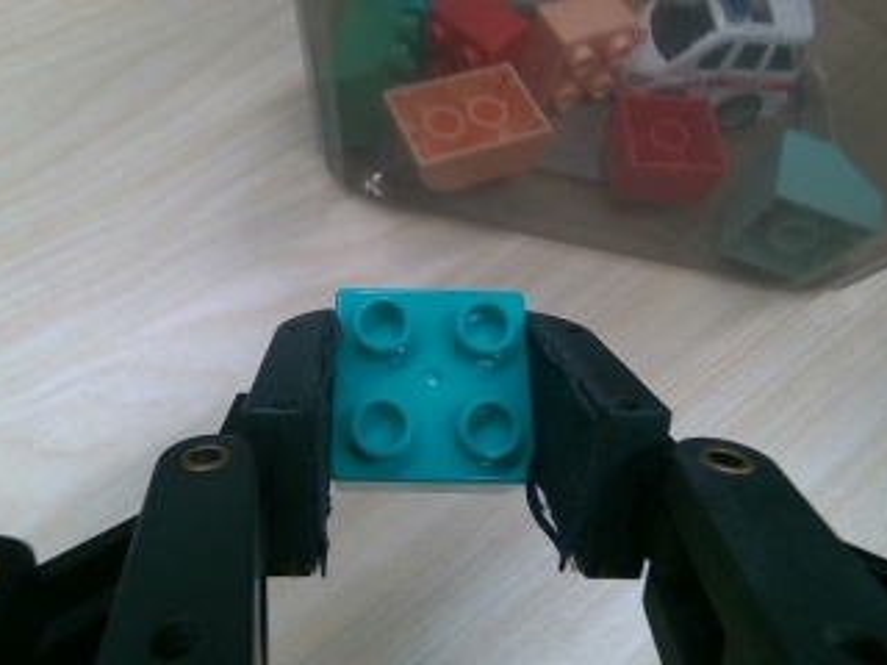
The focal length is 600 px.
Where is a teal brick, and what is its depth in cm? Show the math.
Location: (428, 392)
Edges: (432, 292), (432, 486)
Apparent size = 486 - 292 = 194 px
Real size: about 3.3 cm
Distance = focal length * real size / apparent size = 600 * 3.3 / 194 = 10.2 cm
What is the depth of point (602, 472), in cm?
7.5
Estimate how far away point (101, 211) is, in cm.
20.8
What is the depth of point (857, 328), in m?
0.207
